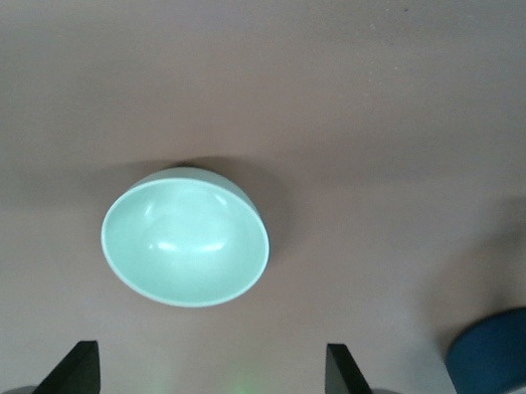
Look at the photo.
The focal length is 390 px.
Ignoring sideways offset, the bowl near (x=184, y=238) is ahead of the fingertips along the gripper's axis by 20.6 centimeters.
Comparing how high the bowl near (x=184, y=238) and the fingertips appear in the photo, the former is higher.
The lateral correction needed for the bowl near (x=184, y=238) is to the left.
